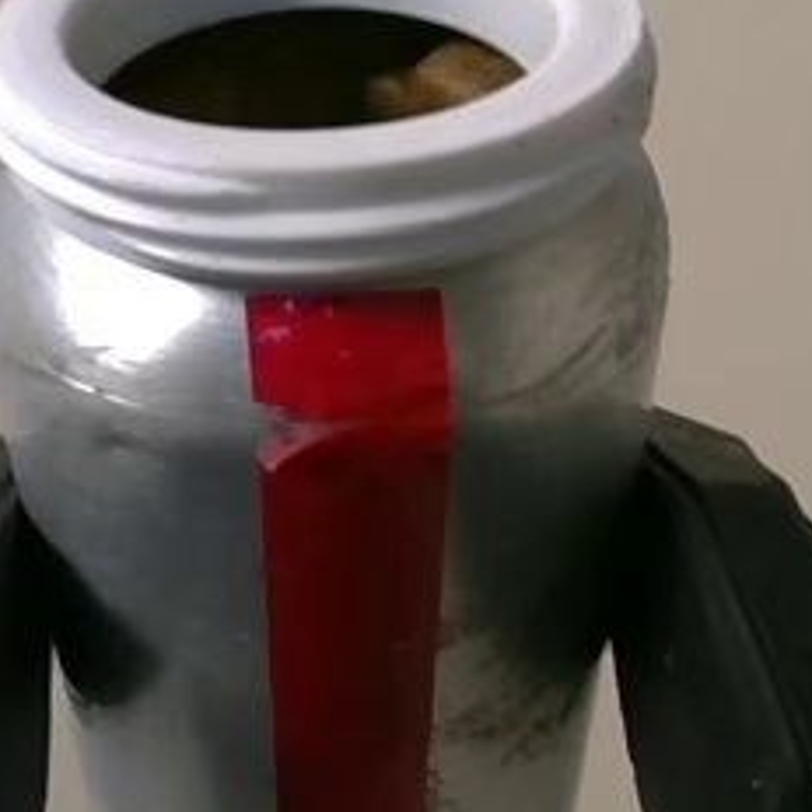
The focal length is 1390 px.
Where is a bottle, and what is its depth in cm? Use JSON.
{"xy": [313, 442], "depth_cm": 8.6}
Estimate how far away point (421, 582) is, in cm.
9.3
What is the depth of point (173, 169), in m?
0.081
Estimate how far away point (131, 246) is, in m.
0.086
